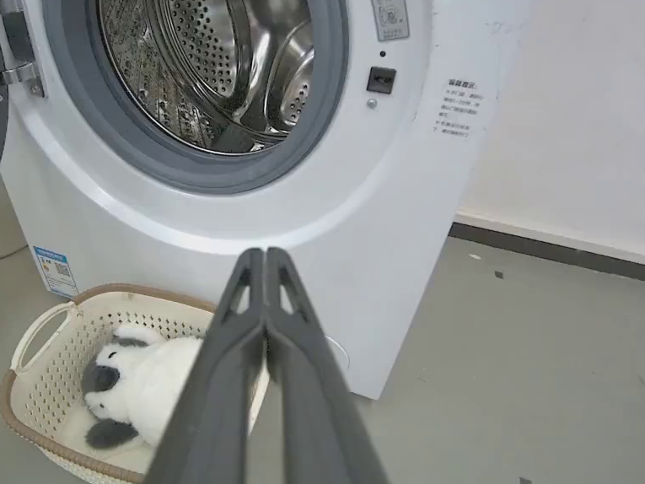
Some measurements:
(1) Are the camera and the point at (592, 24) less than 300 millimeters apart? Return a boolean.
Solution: False
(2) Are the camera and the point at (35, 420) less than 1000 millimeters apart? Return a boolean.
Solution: True
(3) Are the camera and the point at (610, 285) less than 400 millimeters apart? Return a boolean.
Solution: False
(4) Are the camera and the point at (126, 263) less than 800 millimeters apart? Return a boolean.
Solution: True
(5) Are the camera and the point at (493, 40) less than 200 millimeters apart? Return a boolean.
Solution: False
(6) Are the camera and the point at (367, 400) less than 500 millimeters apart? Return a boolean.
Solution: False
